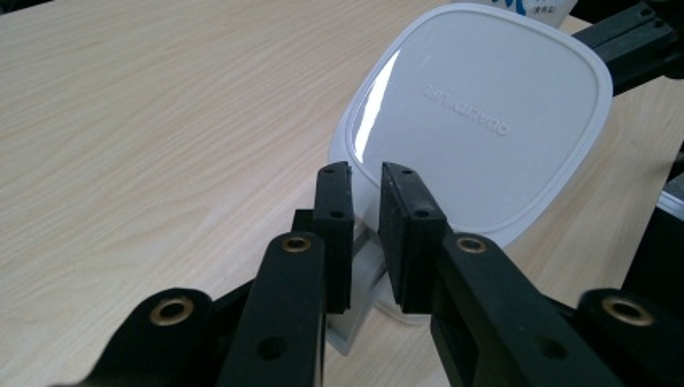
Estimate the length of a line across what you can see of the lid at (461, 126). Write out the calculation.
True size ~ 7.0 cm
Edges: (374, 68), (558, 190)
Size in the image = sqrt((558 - 374)**2 + (190 - 68)**2) = 221 px
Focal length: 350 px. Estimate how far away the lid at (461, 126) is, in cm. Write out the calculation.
Distance from the camera = focal length * true size / size in the image = 350 * 7.0 / 221 = 11.1 cm
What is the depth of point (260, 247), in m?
0.229
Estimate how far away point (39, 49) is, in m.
0.338
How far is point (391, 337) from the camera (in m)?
0.200
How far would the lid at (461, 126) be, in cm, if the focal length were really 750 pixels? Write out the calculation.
Distance from the camera = focal length * true size / size in the image = 750 * 7.0 / 221 = 23.8 cm
